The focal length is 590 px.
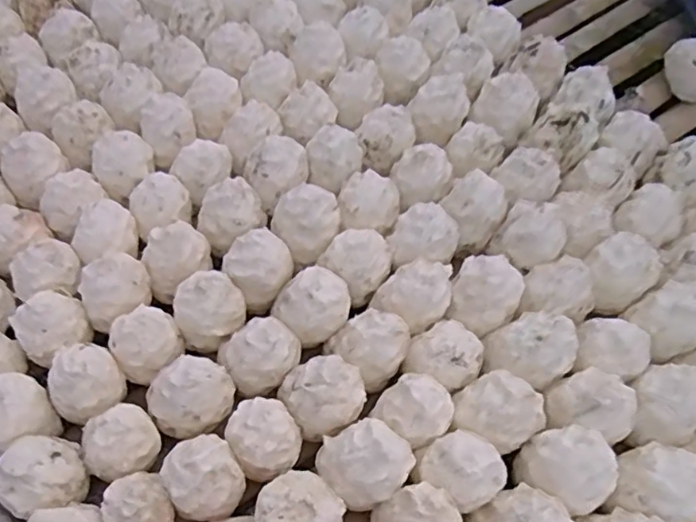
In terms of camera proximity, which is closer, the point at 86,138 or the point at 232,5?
the point at 86,138

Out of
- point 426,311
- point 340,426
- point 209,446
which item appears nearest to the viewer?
point 209,446

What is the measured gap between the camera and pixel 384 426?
62.4cm

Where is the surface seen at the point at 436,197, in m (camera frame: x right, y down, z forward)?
(0.113, -0.081, 0.823)

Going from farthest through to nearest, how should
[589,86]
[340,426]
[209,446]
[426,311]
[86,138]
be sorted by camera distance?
1. [589,86]
2. [86,138]
3. [426,311]
4. [340,426]
5. [209,446]

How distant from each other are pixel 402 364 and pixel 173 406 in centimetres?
26.9

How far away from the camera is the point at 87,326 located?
0.694 metres

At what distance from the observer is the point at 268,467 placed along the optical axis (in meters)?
0.618

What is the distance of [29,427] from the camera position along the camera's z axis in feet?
2.023

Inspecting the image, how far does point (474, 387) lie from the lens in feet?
2.221

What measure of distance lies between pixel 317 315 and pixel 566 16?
71.4 cm

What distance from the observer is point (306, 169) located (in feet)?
2.624

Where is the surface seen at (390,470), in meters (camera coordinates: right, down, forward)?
(0.043, 0.213, 0.597)

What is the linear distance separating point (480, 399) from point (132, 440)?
380 millimetres

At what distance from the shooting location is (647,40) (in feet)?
3.435

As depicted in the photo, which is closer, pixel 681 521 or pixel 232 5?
pixel 681 521

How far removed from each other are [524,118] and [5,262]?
730mm

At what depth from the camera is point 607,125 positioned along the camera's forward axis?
878 mm

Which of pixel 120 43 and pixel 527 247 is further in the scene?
pixel 120 43

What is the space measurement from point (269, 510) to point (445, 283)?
328 millimetres

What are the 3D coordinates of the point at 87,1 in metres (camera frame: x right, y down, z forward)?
(-0.417, -0.411, 0.939)

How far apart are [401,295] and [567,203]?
0.842 feet

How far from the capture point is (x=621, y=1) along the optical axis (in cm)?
108.9
